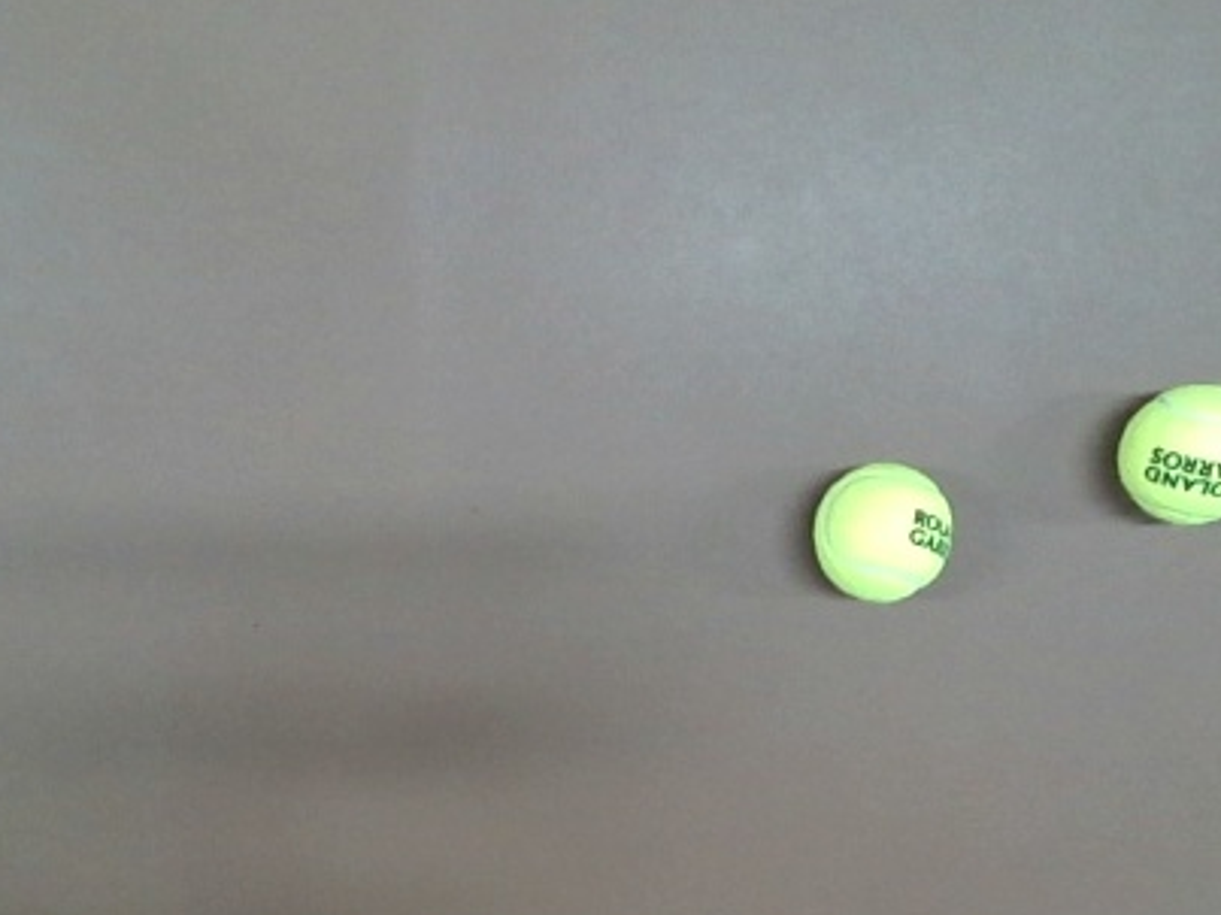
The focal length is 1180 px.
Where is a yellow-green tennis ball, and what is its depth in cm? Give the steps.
Pixel: (883, 525)
Edges: (884, 465), (884, 601)
Apparent size = 601 - 465 = 136 px
Physical size: about 6.6 cm
Distance = focal length * physical size / apparent size = 1180 * 6.6 / 136 = 57.3 cm
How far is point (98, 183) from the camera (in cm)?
59.3
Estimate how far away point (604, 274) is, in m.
0.596
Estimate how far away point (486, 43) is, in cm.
57.3
